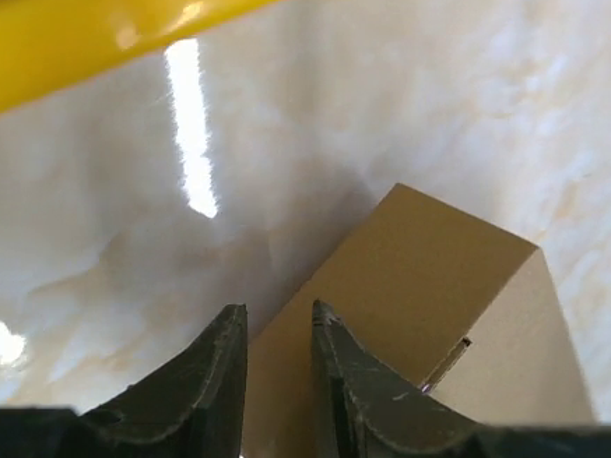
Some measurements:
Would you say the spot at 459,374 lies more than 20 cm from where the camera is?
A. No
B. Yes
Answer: A
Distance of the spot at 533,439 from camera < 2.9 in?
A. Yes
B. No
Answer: A
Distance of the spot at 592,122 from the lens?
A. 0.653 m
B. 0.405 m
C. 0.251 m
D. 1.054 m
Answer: C
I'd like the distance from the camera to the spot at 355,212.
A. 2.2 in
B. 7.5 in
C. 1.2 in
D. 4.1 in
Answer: B
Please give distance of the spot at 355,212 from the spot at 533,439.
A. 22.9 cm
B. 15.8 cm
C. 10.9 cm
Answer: B
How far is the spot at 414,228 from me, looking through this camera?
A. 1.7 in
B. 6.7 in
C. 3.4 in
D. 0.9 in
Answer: B
